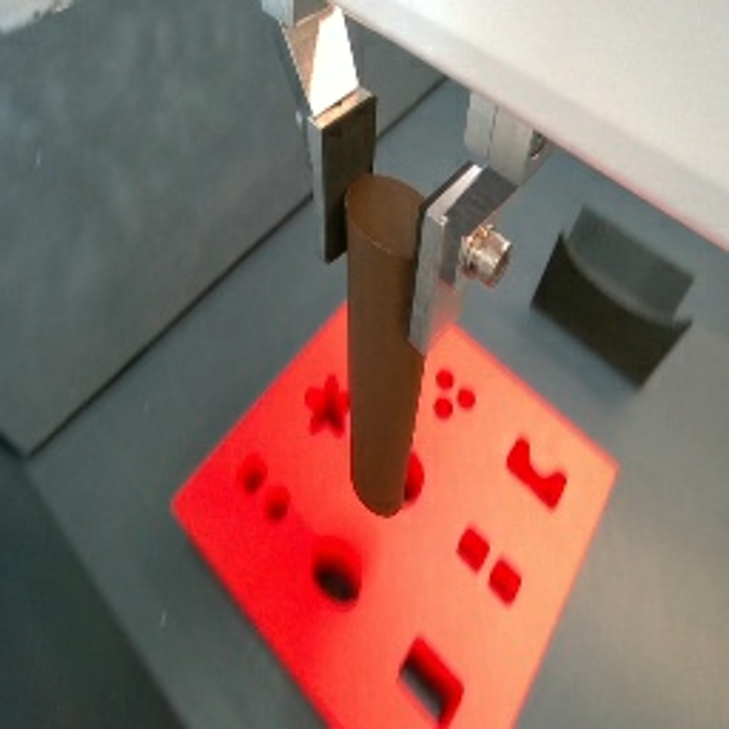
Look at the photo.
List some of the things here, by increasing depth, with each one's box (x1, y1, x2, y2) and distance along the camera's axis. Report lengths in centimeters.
- red board with holes: [174, 308, 615, 729]; 28.0 cm
- black curved block: [533, 211, 692, 384]; 39.9 cm

